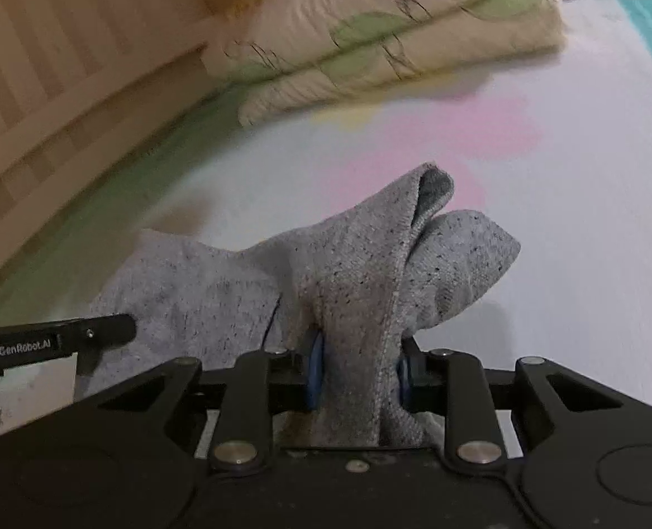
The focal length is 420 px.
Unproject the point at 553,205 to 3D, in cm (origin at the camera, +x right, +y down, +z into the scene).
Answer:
(17.5, -4.5, 28.3)

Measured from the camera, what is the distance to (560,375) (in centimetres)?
7.7

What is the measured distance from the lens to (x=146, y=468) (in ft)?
0.174

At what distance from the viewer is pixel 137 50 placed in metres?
0.887

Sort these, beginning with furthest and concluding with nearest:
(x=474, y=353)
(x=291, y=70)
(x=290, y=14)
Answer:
(x=291, y=70)
(x=290, y=14)
(x=474, y=353)

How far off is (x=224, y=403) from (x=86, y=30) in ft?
3.691

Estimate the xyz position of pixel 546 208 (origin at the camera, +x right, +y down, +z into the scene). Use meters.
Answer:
(0.169, -0.042, 0.284)

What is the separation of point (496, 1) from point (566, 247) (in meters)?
0.422

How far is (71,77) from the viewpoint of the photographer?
786 mm

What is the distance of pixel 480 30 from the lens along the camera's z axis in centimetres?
49.7

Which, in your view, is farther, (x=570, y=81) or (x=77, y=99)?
(x=77, y=99)

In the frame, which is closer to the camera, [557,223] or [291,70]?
[557,223]

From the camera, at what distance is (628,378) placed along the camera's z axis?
166 mm

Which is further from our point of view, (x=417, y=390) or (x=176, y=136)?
(x=176, y=136)

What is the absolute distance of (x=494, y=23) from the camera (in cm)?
48.0

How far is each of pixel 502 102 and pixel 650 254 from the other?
312 millimetres

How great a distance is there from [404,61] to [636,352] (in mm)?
546

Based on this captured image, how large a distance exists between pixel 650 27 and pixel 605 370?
2.229 feet

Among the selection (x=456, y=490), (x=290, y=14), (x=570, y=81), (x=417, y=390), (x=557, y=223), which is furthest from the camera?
(x=290, y=14)

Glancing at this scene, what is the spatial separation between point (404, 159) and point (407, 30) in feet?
0.882

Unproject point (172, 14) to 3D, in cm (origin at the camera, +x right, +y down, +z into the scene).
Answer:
(-48.8, -75.3, 103.7)

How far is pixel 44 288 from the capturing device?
0.612 meters

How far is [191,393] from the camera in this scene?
0.083 metres
